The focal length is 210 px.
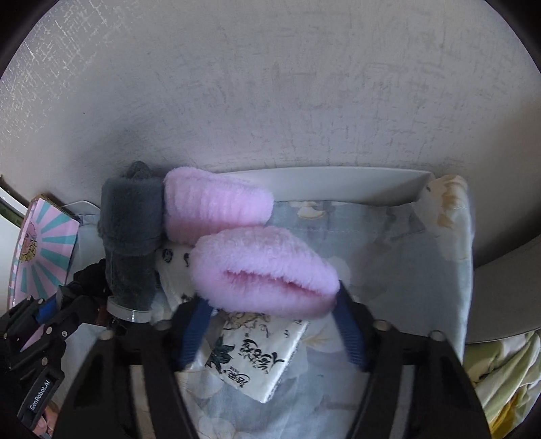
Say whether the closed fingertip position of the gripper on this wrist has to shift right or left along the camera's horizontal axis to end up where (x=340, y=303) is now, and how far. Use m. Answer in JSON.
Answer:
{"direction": "right", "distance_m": 0.034}

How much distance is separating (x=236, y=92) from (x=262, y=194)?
6.3 cm

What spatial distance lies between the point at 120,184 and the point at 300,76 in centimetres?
11.8

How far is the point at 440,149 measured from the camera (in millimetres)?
82

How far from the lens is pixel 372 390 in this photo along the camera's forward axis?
4.2cm

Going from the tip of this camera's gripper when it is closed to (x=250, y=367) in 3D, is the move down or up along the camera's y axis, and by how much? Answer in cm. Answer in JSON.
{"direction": "down", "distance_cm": 4.3}

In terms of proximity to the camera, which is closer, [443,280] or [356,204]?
[443,280]

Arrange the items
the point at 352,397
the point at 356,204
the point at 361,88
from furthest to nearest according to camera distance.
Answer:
the point at 356,204 > the point at 352,397 > the point at 361,88

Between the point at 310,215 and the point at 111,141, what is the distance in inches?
6.33

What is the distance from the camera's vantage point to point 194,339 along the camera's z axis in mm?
76

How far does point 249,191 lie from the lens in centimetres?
12.2

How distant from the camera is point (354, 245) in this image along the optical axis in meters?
0.13

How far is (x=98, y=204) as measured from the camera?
0.21m

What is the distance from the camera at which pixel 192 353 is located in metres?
0.07

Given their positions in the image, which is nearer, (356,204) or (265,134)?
(265,134)

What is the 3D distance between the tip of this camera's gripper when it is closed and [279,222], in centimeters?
4.7

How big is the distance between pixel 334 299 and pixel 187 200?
10.1cm

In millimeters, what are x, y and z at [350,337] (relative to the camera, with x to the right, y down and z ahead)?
(35, 47, 76)

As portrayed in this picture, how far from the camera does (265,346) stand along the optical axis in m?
0.10

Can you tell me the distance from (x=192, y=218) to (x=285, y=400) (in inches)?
5.21

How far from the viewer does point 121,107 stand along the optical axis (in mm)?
83

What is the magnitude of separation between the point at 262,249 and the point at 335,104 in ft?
0.25

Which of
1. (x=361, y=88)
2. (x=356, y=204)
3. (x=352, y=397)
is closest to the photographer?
(x=361, y=88)

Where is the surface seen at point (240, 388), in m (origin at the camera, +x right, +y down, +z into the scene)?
(-0.017, 0.094, 0.094)

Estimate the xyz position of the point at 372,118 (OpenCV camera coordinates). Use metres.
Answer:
(0.049, -0.053, 0.080)

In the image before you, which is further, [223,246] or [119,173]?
[119,173]

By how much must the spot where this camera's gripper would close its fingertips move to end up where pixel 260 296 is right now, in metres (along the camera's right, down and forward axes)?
(-0.006, -0.004, -0.034)
